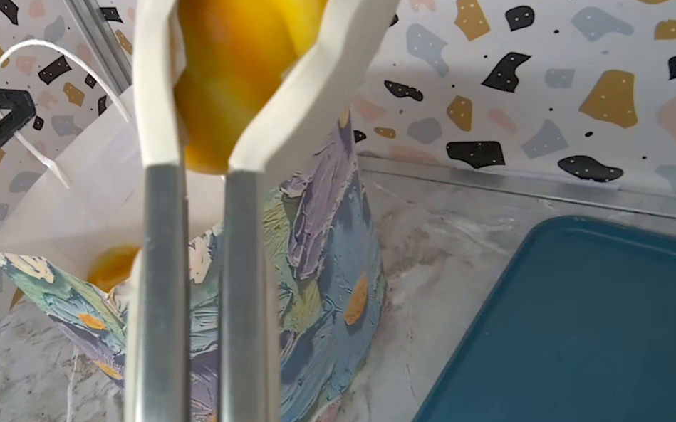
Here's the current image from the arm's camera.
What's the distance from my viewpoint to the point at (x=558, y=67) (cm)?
50
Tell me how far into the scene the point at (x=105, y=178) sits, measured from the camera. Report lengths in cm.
31
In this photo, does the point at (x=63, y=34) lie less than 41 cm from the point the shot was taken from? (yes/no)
no
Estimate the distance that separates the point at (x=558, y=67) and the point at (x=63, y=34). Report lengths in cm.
63
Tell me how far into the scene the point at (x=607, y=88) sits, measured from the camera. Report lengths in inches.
19
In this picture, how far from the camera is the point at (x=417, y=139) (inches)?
24
